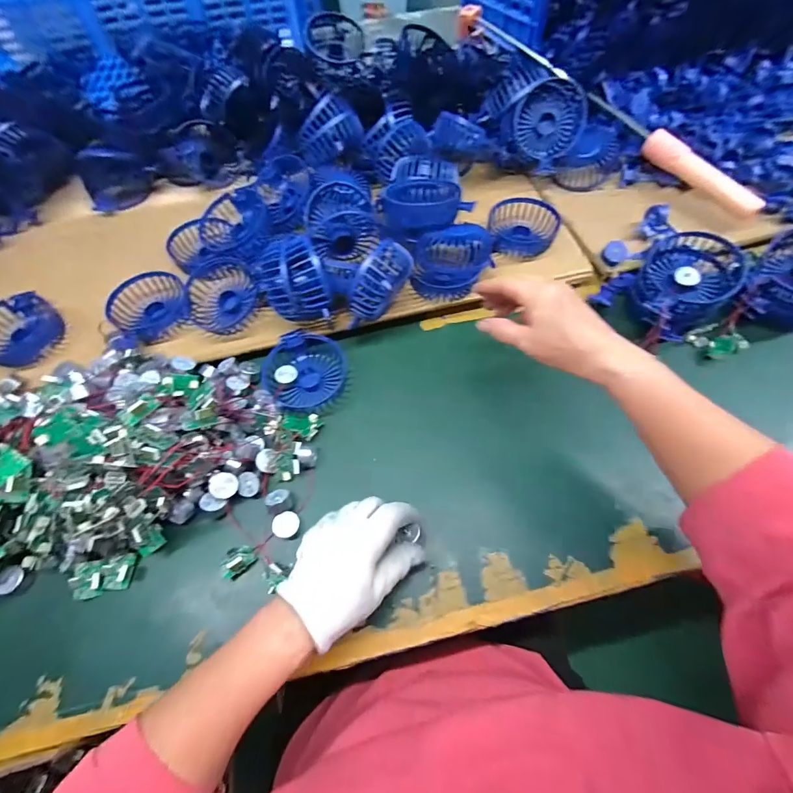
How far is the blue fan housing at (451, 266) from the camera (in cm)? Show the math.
Edge pixels: (413, 261), (492, 261)
Physical span ≈ 9.4 cm
Apparent span = 492 − 413 = 79 px
Focal length ≈ 380 px
Depth = focal length × physical span ÷ apparent span = 380 × 9.4 ÷ 79 = 45.2 cm
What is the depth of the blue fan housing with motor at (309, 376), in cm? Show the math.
Edge pixels: (260, 371), (348, 371)
Physical span ≈ 9.6 cm
Apparent span = 348 − 260 = 88 px
Depth = focal length × physical span ÷ apparent span = 380 × 9.6 ÷ 88 = 41.5 cm
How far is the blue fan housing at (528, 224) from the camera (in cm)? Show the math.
Edge pixels: (486, 227), (560, 227)
Physical span ≈ 9.6 cm
Apparent span = 560 − 486 = 74 px
Depth = focal length × physical span ÷ apparent span = 380 × 9.6 ÷ 74 = 49.3 cm
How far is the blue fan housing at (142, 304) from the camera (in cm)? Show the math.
Edge pixels: (104, 310), (190, 310)
Physical span ≈ 10.2 cm
Apparent span = 190 − 104 = 86 px
Depth = focal length × physical span ÷ apparent span = 380 × 10.2 ÷ 86 = 45.1 cm
